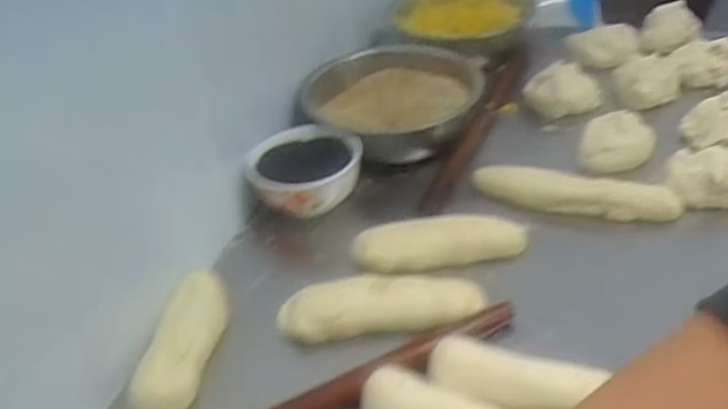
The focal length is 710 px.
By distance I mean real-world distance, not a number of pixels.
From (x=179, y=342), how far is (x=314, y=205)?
19.5 cm

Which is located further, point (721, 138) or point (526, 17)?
point (526, 17)

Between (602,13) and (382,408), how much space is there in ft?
3.424

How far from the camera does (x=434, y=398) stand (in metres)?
0.504

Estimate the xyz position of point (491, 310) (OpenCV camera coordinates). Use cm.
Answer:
(10.5, 8.8, 58.4)

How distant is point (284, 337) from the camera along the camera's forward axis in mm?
611

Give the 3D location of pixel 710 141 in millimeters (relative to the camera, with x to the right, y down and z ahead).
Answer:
(371, -67, 737)

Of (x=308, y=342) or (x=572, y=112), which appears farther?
(x=572, y=112)

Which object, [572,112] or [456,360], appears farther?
[572,112]

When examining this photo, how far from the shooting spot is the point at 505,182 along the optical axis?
71.8 centimetres

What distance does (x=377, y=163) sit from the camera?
793 mm

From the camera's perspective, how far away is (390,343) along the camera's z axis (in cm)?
59.3

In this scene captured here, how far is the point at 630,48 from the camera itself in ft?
3.130

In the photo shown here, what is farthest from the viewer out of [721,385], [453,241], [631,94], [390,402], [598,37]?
[598,37]

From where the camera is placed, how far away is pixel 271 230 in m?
0.737

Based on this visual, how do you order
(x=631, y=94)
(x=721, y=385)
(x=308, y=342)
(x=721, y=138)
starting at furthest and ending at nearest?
(x=631, y=94) → (x=721, y=138) → (x=308, y=342) → (x=721, y=385)

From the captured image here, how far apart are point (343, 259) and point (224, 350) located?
13.1 centimetres

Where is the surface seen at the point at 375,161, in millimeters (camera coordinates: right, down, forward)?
(13, -48, 789)

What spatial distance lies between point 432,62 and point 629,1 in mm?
616

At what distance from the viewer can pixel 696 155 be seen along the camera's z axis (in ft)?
2.289

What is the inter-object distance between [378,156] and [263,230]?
0.151 m

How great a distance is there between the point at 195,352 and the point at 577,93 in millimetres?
549

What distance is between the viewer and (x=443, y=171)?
0.800 m
